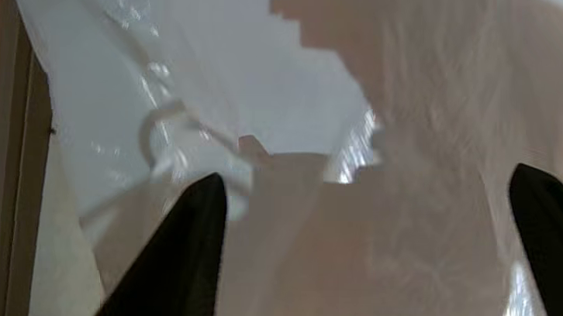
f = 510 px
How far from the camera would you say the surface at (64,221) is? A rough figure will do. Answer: 45 cm
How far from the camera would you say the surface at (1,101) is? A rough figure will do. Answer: 39 cm
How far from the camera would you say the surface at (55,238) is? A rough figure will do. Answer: 45 cm
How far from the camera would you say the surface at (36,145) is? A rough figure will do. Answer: 43 cm
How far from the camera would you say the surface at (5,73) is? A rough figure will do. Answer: 38 cm
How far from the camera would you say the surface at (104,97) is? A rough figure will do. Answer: 32 cm
